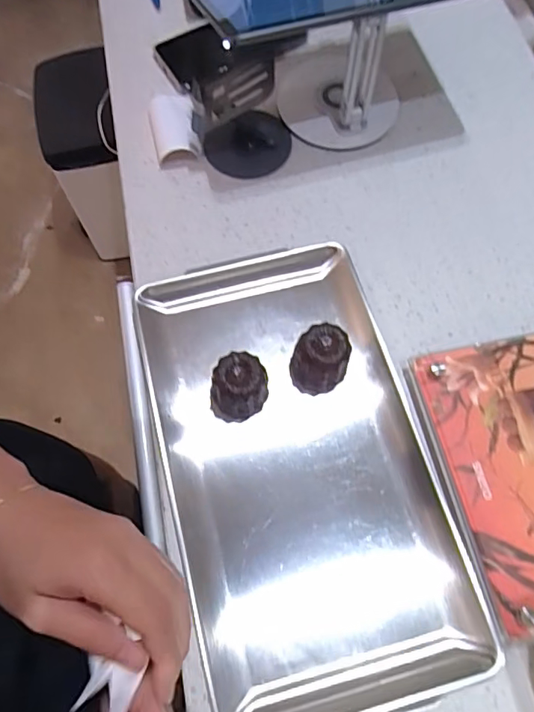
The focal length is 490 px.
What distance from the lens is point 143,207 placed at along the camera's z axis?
471mm

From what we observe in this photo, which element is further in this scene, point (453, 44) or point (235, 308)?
point (453, 44)

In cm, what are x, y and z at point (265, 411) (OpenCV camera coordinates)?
(-0.1, 4.8, 42.9)

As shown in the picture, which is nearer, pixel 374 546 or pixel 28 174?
pixel 374 546

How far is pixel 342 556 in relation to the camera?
376 millimetres

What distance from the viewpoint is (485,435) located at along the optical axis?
38.8 centimetres

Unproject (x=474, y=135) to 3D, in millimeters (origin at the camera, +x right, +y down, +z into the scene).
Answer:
(213, -227, 511)

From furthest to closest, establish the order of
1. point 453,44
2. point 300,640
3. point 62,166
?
1. point 62,166
2. point 453,44
3. point 300,640

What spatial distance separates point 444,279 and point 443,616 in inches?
10.85

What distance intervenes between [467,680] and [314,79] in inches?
21.62

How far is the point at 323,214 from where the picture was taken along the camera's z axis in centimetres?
47.6

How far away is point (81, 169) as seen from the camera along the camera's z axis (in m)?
1.028

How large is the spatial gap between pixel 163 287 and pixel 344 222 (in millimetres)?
183

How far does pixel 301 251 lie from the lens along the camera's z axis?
17.65 inches

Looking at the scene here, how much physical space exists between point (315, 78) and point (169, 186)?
19.8 cm

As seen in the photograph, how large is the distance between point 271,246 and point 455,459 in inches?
9.45

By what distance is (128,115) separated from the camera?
50.5 cm

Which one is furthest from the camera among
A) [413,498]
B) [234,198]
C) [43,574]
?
[234,198]

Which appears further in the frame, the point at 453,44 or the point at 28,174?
the point at 28,174

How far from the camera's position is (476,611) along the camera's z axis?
1.149 feet

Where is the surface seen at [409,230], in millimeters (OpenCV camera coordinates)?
(134, -119, 468)

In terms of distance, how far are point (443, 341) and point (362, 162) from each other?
0.201 m

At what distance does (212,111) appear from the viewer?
0.455 m
